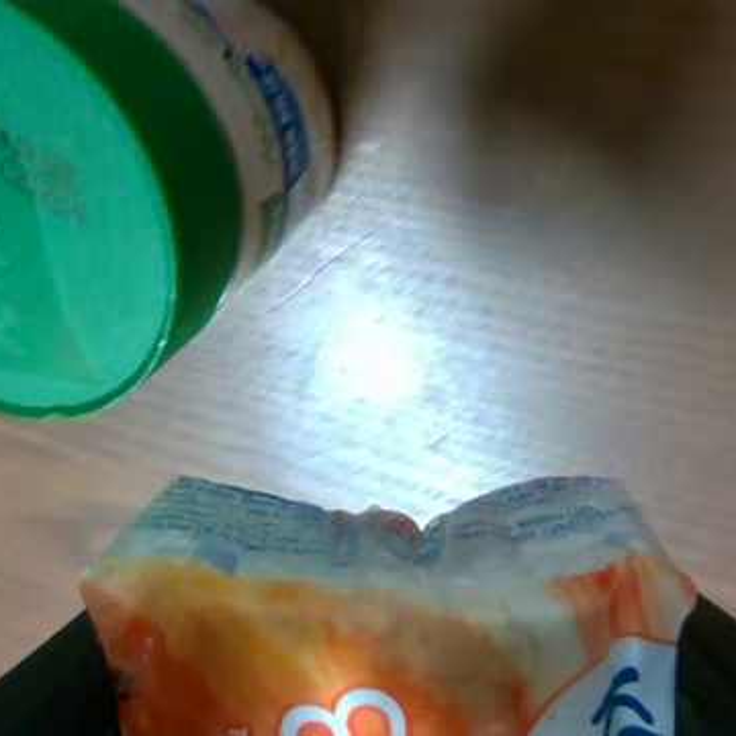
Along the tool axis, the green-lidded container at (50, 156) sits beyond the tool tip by 2.1 centimetres.
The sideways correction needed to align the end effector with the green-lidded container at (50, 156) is 4.4 centimetres to the left.
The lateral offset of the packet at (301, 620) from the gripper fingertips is 0.7 centimetres to the left.
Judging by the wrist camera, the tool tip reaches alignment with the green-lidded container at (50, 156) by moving up.
